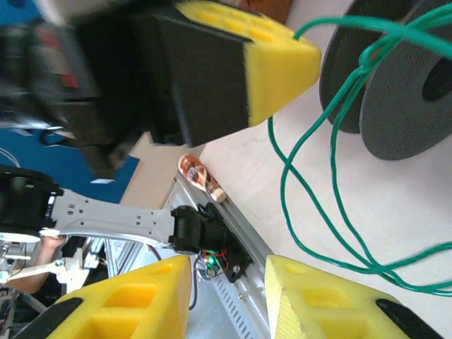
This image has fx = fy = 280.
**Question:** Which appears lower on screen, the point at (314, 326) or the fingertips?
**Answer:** The point at (314, 326)

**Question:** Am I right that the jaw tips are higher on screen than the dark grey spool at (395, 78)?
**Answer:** No

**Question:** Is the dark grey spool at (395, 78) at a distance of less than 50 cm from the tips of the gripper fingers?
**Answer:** Yes

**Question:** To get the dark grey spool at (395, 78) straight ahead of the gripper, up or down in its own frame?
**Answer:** Up

